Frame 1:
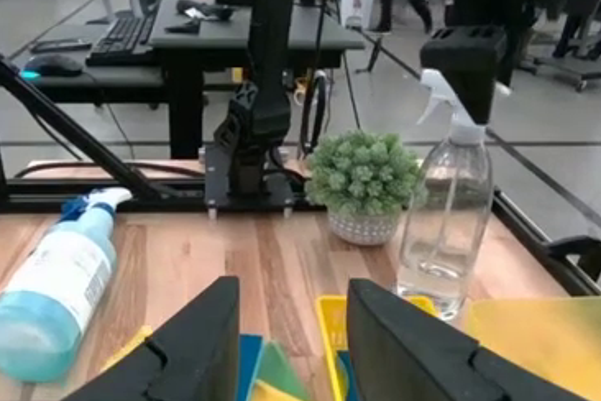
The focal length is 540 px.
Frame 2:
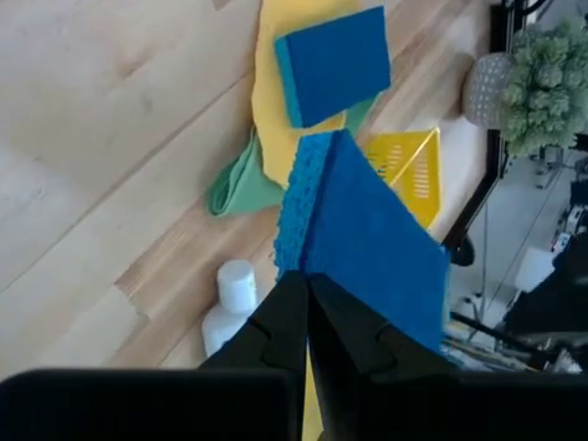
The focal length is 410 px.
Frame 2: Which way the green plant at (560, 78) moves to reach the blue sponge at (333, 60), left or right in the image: left.
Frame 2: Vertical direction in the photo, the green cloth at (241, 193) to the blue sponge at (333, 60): up.
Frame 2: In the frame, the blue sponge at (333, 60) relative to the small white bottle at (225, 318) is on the right.
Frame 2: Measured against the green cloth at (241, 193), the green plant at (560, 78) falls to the right in the image.
